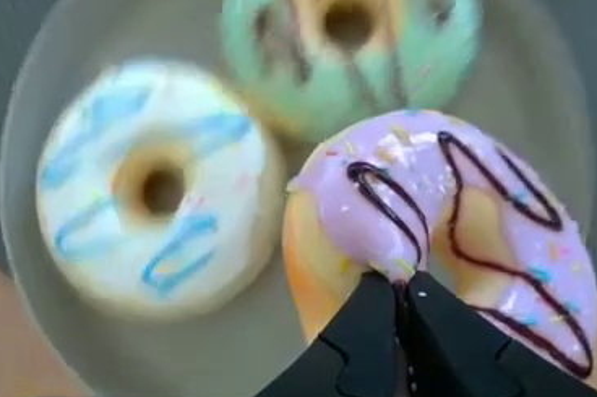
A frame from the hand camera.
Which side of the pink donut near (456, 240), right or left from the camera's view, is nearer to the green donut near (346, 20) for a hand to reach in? Left.
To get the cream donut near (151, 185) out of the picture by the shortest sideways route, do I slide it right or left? Left.
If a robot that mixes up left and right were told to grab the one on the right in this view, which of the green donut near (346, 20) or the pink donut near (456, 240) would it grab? The green donut.
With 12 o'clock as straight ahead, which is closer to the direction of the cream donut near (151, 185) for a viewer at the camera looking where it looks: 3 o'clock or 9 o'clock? 9 o'clock.
